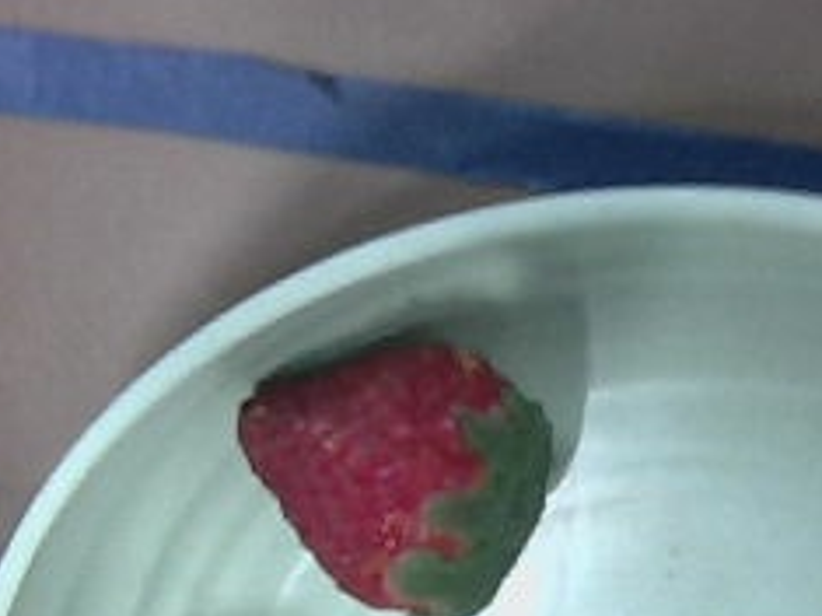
(1) What's the distance from my viewpoint to the strawberry @ x=404, y=456?
Solution: Its depth is about 17.7 cm.
(2) Give me the width of the strawberry @ x=404, y=456, please.
Solution: About 3.2 cm across.
